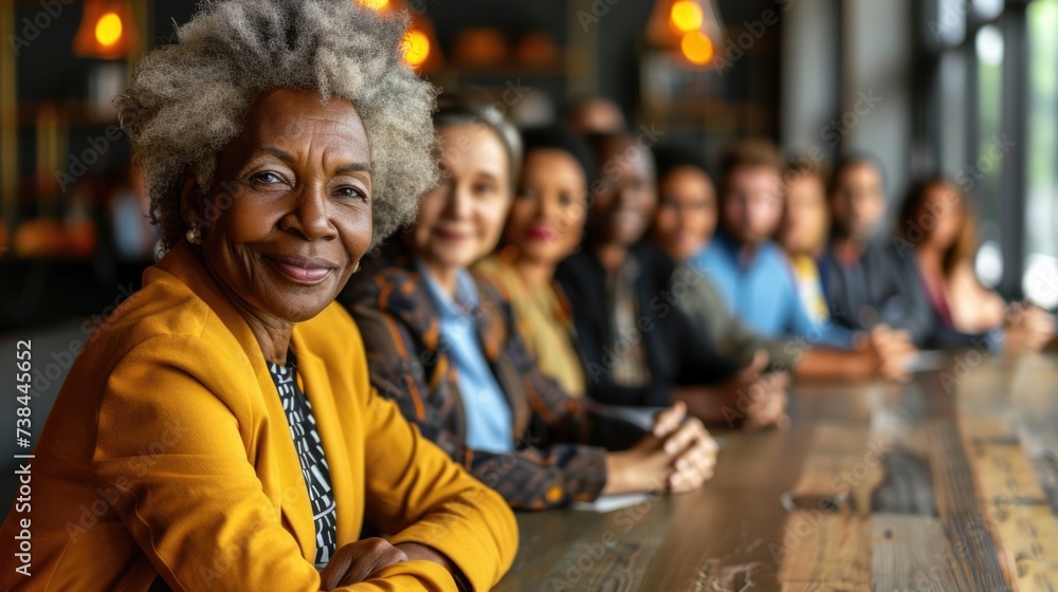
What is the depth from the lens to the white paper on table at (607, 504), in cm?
162.9
